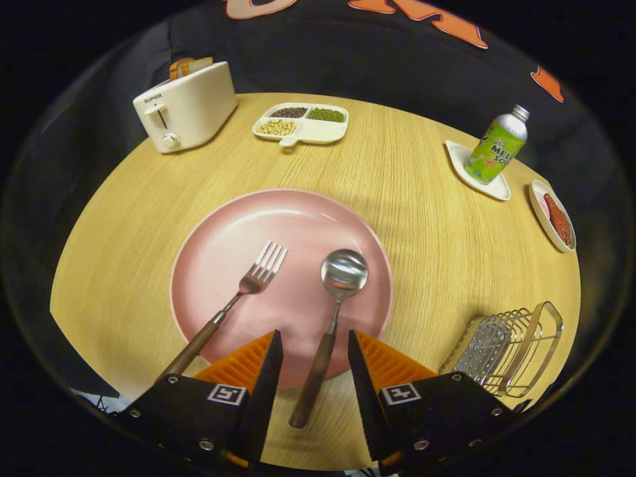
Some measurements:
Estimate how far from the lens the wooden bench at pixel (436, 232) is. [millimetres] Roughly is fine. Just the number.

248

What's the z-distance of the spot at pixel (402, 93) from the camera? [millimetres] Roughly is fine. Just the number.

435

Which is at a greater distance from the camera, the spot at pixel (409, 199) or the spot at pixel (240, 273)?

spot at pixel (409, 199)

